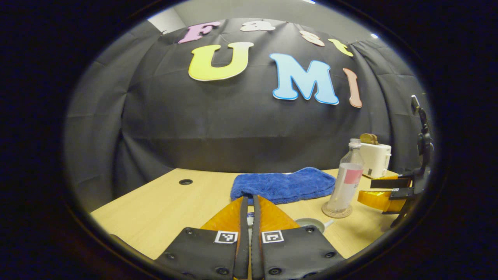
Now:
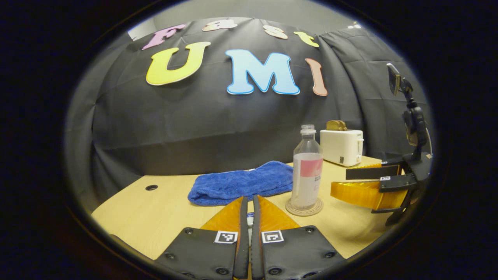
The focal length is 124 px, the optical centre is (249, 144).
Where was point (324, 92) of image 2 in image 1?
[359, 104]
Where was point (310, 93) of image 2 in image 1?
[347, 104]
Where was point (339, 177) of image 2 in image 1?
[365, 186]
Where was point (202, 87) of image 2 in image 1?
[247, 88]
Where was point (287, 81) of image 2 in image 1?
[328, 91]
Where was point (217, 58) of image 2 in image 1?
[261, 60]
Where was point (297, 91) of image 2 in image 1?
[336, 102]
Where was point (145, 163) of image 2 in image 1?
[181, 156]
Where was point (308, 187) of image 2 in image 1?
[347, 193]
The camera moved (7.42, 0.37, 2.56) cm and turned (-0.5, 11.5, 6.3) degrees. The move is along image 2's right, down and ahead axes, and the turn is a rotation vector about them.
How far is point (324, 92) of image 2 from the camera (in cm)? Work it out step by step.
Same point in image 1: (359, 104)
Lens distortion: too large to triangulate
Depth ≈ 59.0 cm
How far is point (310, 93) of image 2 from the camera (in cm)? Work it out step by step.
Same point in image 1: (347, 104)
Lens distortion: too large to triangulate
Depth ≈ 59.4 cm
